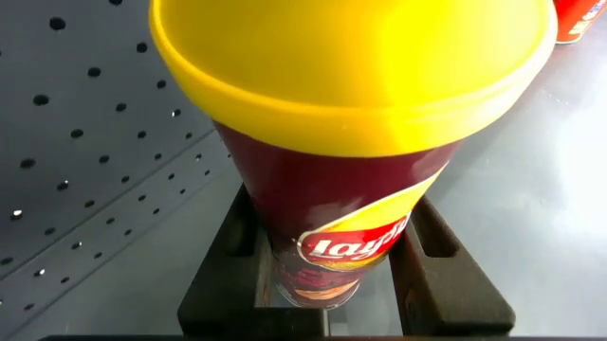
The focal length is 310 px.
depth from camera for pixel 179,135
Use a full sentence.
The estimated depth of pixel 179,135 from the camera is 231 mm.
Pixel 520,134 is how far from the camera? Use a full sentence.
The camera sees pixel 520,134 at a depth of 289 mm.
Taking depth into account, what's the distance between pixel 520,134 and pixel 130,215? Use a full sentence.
The segment joining pixel 520,134 and pixel 130,215 has a length of 347 mm.
